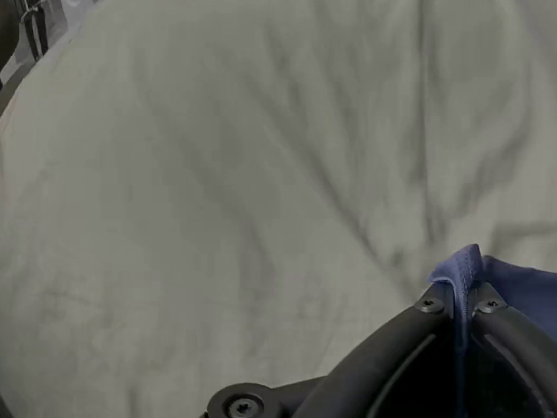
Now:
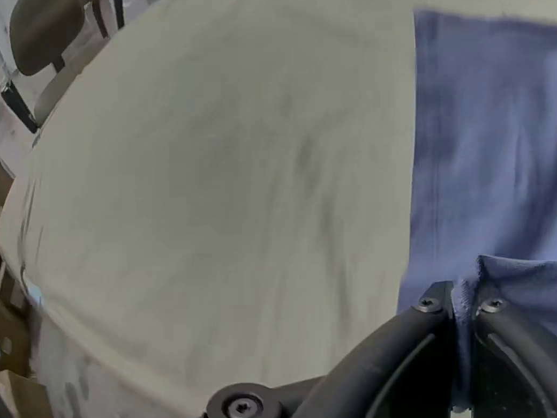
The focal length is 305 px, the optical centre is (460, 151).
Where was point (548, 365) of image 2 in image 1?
on the gripper
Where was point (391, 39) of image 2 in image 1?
[221, 196]
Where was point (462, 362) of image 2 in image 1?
on the gripper
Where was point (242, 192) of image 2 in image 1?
out of view
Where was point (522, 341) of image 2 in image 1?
on the gripper
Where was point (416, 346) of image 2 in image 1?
on the gripper
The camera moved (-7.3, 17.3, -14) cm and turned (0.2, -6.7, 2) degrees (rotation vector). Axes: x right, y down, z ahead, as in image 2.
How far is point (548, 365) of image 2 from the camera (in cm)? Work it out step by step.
Same point in image 1: it moves with the camera, so can't triangulate
Depth ≈ 5.8 cm
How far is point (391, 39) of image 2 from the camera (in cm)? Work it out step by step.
Same point in image 1: (221, 196)
Lens distortion: too large to triangulate
Depth ≈ 34.1 cm
